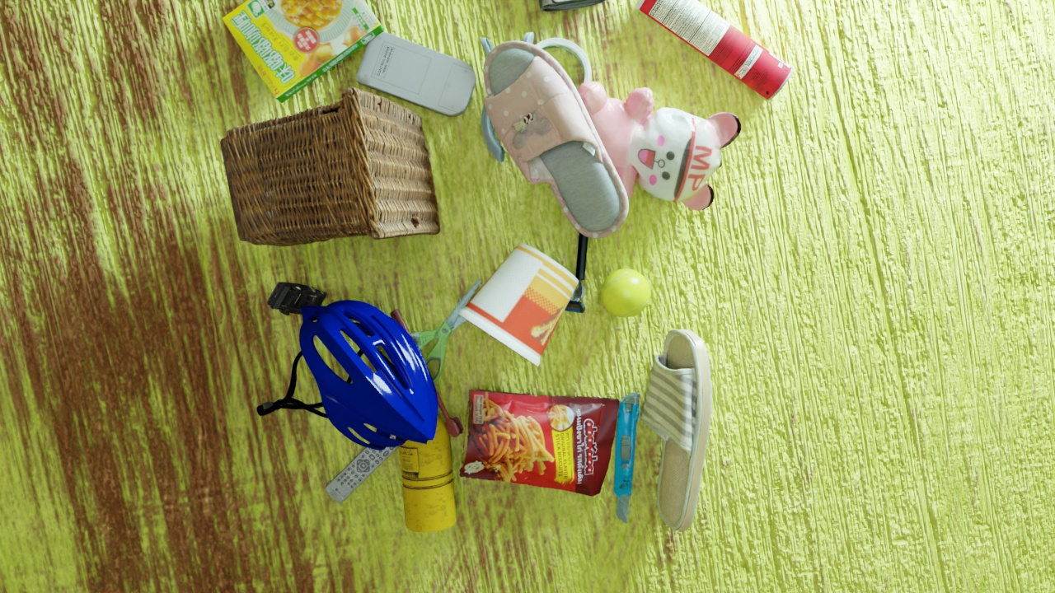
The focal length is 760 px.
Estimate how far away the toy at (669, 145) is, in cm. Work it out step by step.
Edges: (577, 89), (736, 137)
Physical size across the view ≈ 21.5 cm
Apparent size = √((736 − 577)² + (137 − 89)²) = 166 px
Depth = focal length × physical size / apparent size = 760 × 21.5 / 166 = 98.4 cm
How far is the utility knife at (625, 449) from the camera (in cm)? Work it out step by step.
Edges: (633, 392), (619, 518)
Physical size across the view ≈ 17.6 cm
Apparent size = √((633 − 619)² + (518 − 392)²) = 127 px
Depth = focal length × physical size / apparent size = 760 × 17.6 / 127 = 105.3 cm
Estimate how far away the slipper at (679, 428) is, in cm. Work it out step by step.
Edges: (691, 330), (663, 522)
Physical size across the view ≈ 25.7 cm
Apparent size = √((691 − 663)² + (522 − 330)²) = 194 px
Depth = focal length × physical size / apparent size = 760 × 25.7 / 194 = 100.7 cm
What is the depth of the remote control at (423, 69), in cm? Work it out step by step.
Edges: (363, 55), (471, 95)
Physical size across the view ≈ 15.3 cm
Apparent size = √((471 − 363)² + (95 − 55)²) = 115 px
Depth = focal length × physical size / apparent size = 760 × 15.3 / 115 = 101.1 cm
